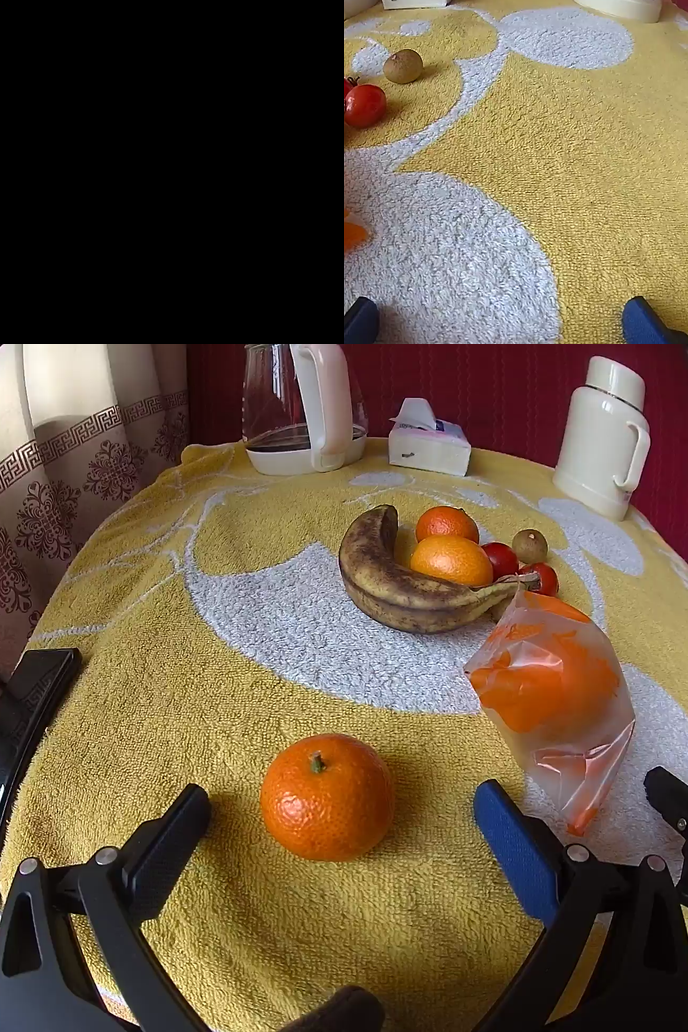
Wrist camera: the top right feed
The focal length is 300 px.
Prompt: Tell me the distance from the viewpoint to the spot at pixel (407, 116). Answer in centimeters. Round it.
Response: 18cm

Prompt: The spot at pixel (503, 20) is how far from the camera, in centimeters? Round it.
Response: 28cm

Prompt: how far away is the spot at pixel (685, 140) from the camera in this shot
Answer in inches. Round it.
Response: 7in

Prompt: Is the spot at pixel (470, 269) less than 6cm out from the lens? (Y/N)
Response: N

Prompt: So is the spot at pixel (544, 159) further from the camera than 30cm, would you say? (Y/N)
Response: N

